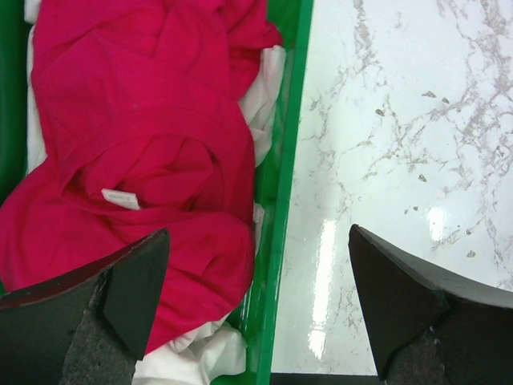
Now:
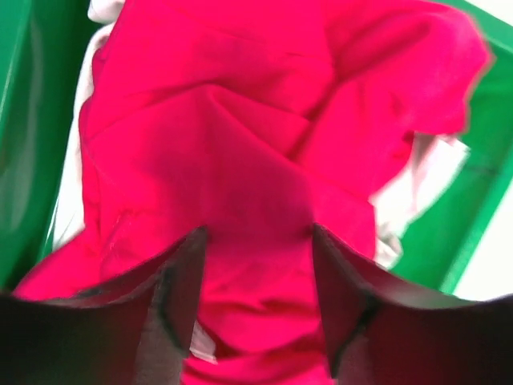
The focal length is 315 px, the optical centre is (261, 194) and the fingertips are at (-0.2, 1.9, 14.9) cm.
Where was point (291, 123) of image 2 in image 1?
[147, 41]
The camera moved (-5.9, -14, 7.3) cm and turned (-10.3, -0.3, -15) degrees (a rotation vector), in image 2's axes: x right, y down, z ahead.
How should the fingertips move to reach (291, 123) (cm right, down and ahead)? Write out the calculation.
Same point in image 1: (147, 41)
Lens distortion: small
With the camera's turn undone = (147, 41) rotated by (10.3, 0.3, 15) degrees = (192, -64)
Parallax in y = -64 - 123 = -187 px
Pixels from centre = -64 - 194 = -258 px
Depth = (focal length * move down - pixels from centre * move ahead) / parallax = (315 * (-14) - (-258) * 7.3) / (-187) = (-4410 - (-1883.4)) / (-187) = -2526.6 / (-187) = 13.5 cm
Right of the camera = (x - centre x) * depth / focal length = (291 - 261) * 13.5 / 315 = 1.3 cm
Down from the camera = (y - centre y) * depth / focal length = (123 - 194) * 13.5 / 315 = -3.0 cm
Offset = (right, down, depth) - fingertips = (1.3, -3.0, 13.5) - (-0.2, 1.9, 14.9) = (1.5, -4.9, -1.4) cm
Is that point where the fingertips would close? no
